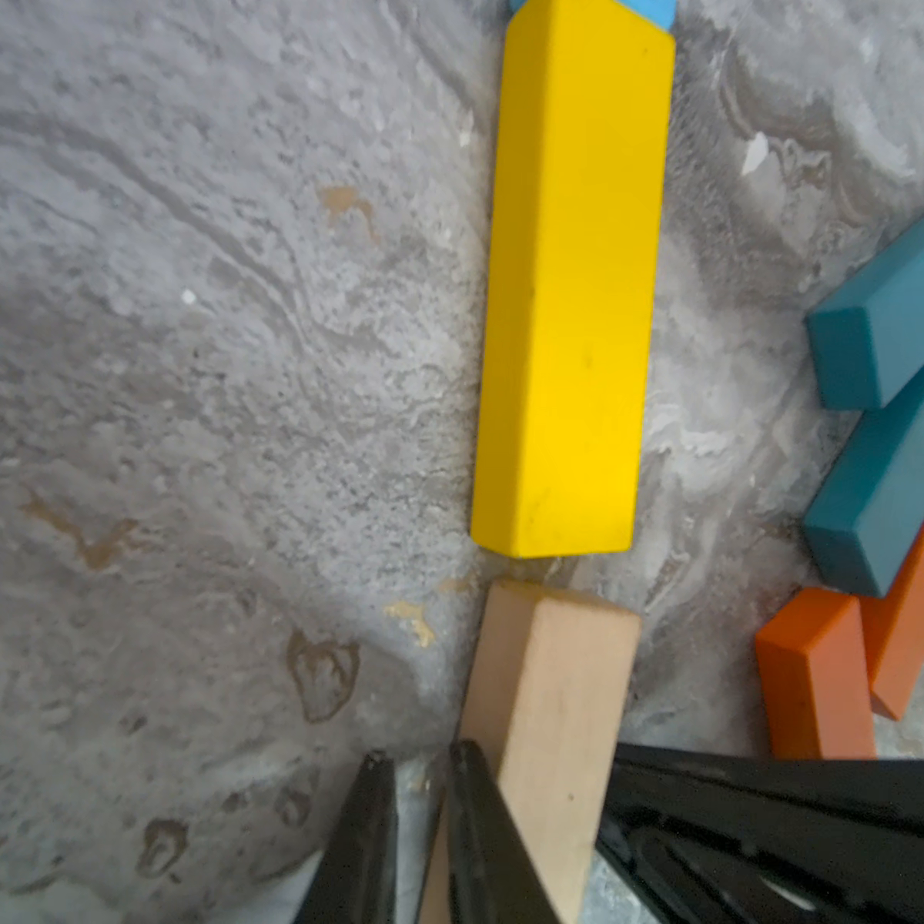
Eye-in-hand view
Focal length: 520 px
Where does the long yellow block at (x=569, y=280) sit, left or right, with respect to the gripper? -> right
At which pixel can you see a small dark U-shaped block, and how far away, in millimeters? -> This image doesn't seem to have a small dark U-shaped block in it.
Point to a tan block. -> (x=544, y=704)
